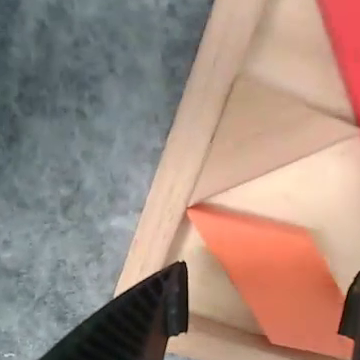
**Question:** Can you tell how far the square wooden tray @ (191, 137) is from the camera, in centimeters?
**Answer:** It's roughly 11.6 cm from the lens.

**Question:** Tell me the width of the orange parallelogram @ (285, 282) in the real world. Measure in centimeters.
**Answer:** About 2.5 cm, judging by the image.

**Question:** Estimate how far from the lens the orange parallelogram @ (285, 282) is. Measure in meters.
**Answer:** 0.127 m or so.

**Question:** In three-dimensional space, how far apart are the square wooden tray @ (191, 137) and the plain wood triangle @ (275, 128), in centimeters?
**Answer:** approx 2.2 cm

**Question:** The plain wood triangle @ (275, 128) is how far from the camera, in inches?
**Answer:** The plain wood triangle @ (275, 128) sits about 4.6 in away.

